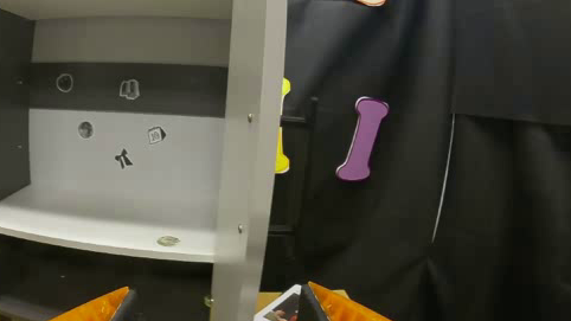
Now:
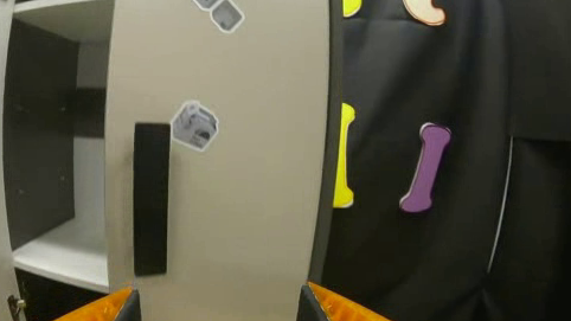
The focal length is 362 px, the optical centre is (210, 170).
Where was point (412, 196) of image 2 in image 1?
[349, 165]
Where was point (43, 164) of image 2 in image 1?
[2, 133]
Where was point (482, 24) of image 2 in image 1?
[426, 6]
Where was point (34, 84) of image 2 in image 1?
out of view
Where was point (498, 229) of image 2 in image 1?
[440, 199]
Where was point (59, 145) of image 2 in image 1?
[17, 115]
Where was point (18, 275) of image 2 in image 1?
out of view
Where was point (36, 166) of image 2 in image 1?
out of view
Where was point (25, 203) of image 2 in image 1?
out of view
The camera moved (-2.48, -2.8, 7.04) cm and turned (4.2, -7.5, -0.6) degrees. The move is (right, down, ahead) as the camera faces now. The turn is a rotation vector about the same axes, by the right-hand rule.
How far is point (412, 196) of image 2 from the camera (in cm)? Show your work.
Same point in image 1: (349, 165)
Lens distortion: too large to triangulate
Depth: about 93.4 cm
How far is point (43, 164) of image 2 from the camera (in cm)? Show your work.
Same point in image 1: (2, 133)
Lens distortion: too large to triangulate
Depth: about 64.5 cm
